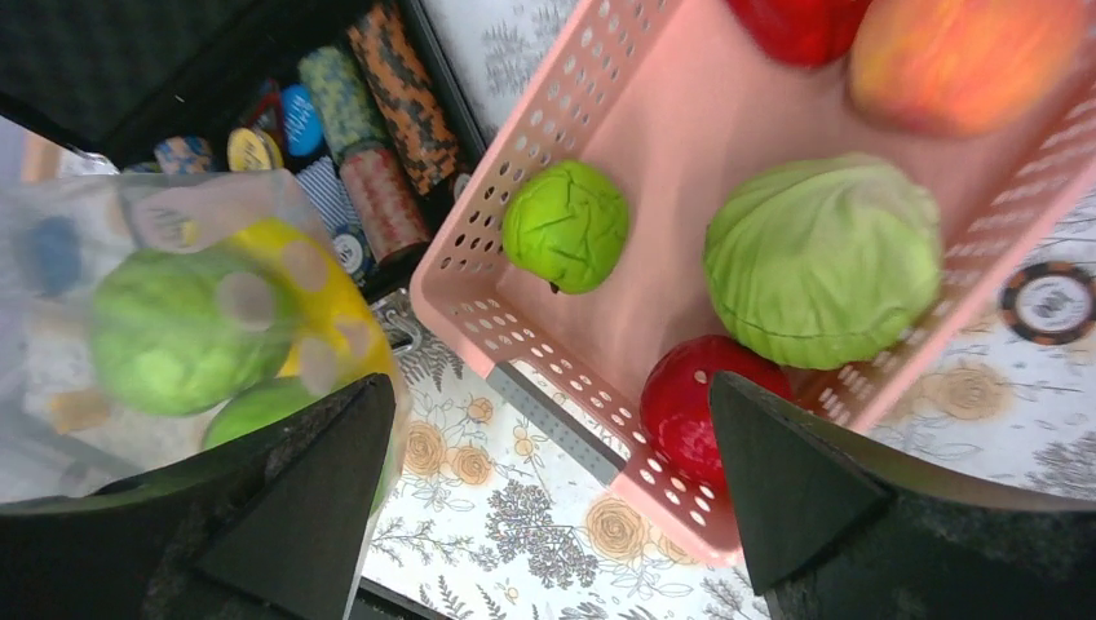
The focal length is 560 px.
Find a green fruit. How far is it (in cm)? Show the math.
Pixel: (565, 222)
Edges: (516, 195), (621, 253)
Apparent size = sqrt((621 - 516)**2 + (253 - 195)**2) = 120 px
True size ~ 6.3 cm
Distance = focal length * true size / apparent size = 560 * 6.3 / 120 = 29.4 cm
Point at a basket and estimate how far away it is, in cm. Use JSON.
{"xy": [659, 102], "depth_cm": 32.6}
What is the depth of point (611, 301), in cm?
34.2
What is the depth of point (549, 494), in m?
0.364
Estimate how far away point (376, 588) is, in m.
0.418
